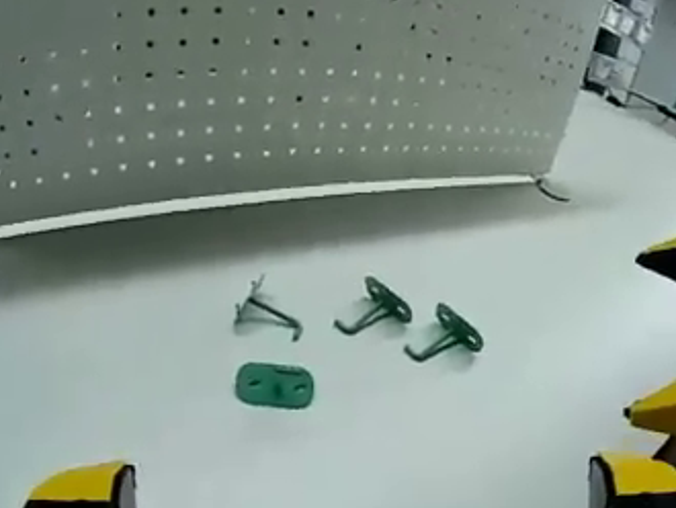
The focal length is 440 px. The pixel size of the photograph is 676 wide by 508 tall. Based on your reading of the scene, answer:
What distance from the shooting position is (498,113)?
47.0 centimetres

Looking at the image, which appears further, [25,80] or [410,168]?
[410,168]

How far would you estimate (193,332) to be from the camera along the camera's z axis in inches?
10.60

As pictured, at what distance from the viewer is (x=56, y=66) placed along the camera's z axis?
0.840 feet

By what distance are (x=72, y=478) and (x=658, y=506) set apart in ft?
0.446

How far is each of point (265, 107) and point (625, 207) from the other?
1.832 ft

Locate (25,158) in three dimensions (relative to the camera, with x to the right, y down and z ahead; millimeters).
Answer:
(-258, -79, 283)

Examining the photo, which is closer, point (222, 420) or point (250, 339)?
point (222, 420)

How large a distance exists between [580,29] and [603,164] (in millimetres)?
387

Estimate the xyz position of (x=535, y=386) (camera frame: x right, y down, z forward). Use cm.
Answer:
(13.6, 9.2, 26.9)

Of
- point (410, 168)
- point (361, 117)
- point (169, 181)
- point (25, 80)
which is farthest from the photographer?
point (410, 168)

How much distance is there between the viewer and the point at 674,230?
1.806ft

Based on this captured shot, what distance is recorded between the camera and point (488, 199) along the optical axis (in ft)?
1.616

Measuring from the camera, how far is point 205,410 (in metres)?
0.224

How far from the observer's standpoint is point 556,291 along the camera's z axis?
36.2 centimetres

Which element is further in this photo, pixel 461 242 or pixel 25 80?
pixel 461 242

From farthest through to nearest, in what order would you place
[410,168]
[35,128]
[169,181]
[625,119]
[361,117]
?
[625,119]
[410,168]
[361,117]
[169,181]
[35,128]

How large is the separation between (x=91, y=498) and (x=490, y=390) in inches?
9.74

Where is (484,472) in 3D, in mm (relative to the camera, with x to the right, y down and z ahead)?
(82, 123, 213)

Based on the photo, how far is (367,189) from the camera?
458 mm

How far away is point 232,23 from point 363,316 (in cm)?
24.6

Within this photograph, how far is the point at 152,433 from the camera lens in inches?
8.09

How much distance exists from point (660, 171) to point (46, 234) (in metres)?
1.178
